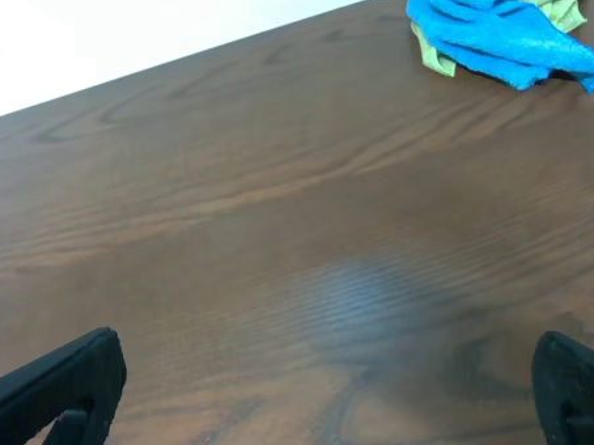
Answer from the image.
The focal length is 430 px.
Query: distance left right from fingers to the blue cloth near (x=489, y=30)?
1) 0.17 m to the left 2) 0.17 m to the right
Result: 2
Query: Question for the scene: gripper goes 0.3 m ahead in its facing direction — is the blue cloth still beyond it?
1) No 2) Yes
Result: 2
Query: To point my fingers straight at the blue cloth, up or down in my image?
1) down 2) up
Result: 2
